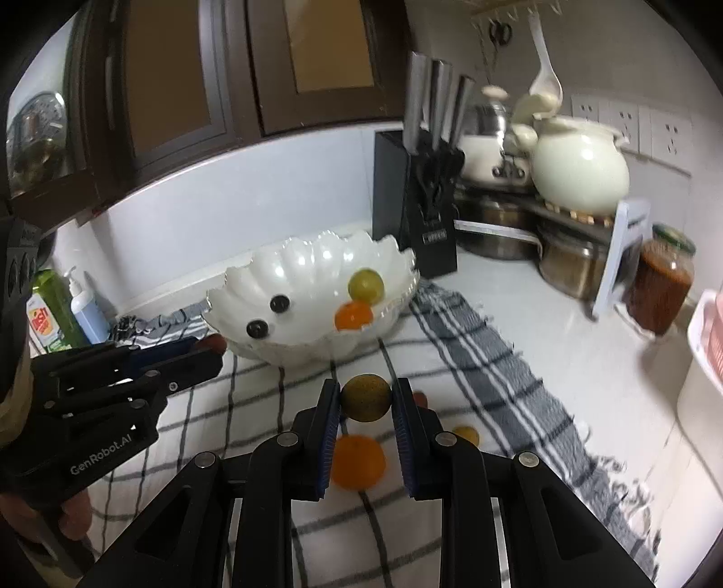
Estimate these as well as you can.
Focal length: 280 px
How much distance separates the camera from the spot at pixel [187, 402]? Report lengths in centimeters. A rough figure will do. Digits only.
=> 27
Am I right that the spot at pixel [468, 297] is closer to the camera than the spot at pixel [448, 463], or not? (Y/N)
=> N
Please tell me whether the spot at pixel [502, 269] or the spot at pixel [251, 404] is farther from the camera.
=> spot at pixel [502, 269]
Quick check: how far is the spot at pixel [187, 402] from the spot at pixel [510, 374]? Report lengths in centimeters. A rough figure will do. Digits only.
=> 37
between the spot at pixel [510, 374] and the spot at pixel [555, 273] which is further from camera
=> spot at pixel [555, 273]
